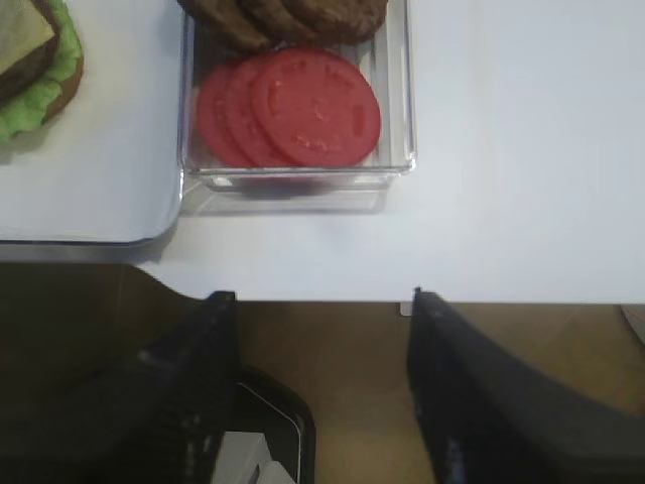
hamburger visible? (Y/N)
Y

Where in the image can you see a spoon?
This image doesn't seem to have a spoon in it.

